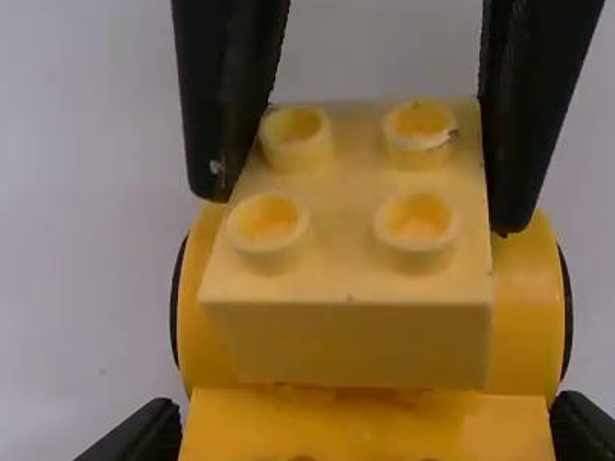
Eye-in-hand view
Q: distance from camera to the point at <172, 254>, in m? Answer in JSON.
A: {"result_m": 0.127}
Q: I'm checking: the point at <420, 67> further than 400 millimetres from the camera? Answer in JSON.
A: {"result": false}
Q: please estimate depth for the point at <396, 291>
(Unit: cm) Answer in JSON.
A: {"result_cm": 6.4}
